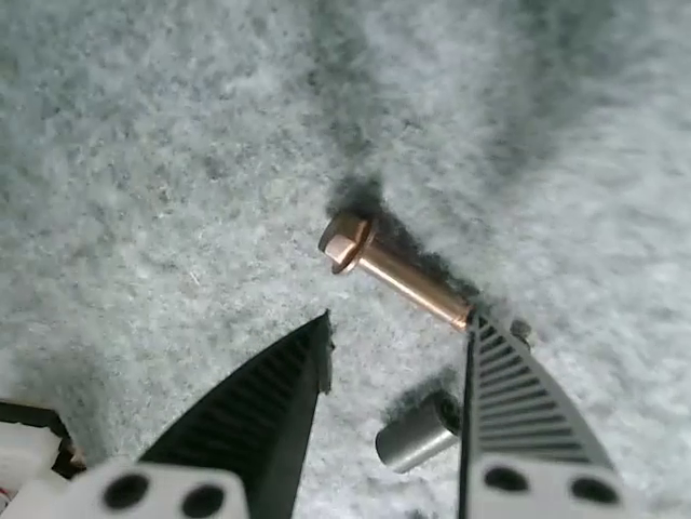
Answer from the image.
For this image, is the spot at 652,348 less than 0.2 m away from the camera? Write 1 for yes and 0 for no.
1

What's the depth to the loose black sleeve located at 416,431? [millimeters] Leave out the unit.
172

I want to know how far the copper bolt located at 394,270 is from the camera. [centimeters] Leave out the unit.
14.4

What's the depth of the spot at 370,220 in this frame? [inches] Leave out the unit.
5.6

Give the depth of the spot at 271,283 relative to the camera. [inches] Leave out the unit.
6.4

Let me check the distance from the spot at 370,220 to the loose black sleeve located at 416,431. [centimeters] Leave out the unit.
8.0

